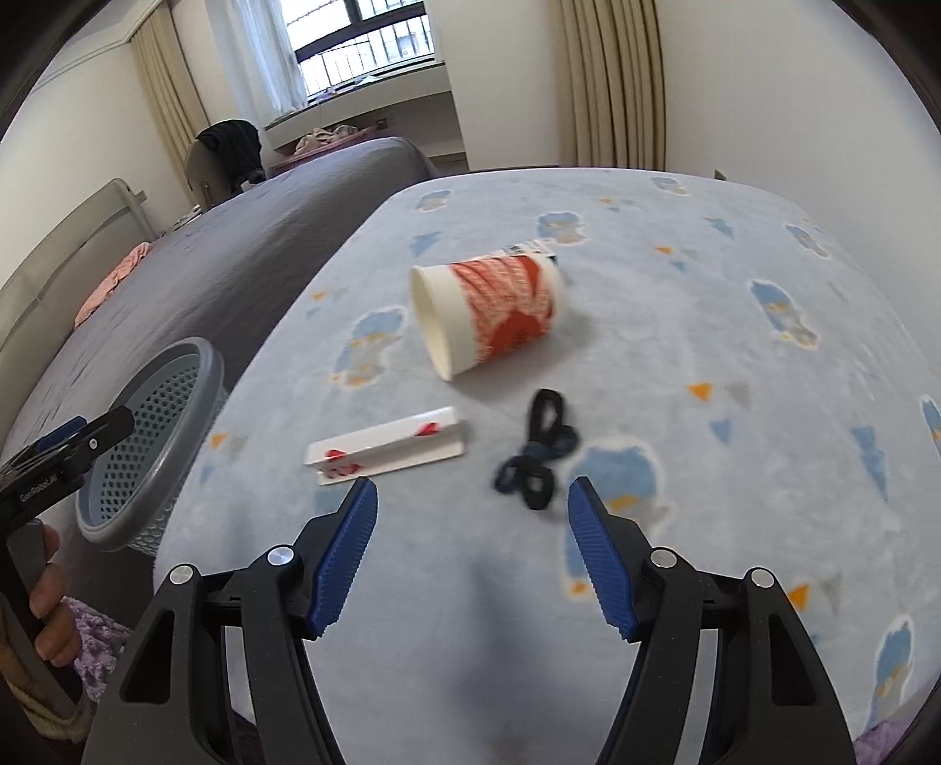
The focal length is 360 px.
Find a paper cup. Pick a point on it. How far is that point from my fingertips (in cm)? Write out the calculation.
Where the fingertips would meet: at (476, 501), depth ≈ 12.9 cm
Paper cup: at (478, 309), depth ≈ 18.3 cm
Ahead = object depth - fingertip depth = 18.3 - 12.9 = 5.4 cm
Right of the fingertips ≈ 0.2 cm
Down from the fingertips ≈ -8.4 cm
Distance = sqrt(ahead^2 + right^2 + down^2) = sqrt(5.4^2 + 0.2^2 + (-8.4)^2) = 10.0 cm
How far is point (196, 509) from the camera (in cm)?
19.4
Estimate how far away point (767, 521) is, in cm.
12.9
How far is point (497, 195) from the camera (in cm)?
42.3
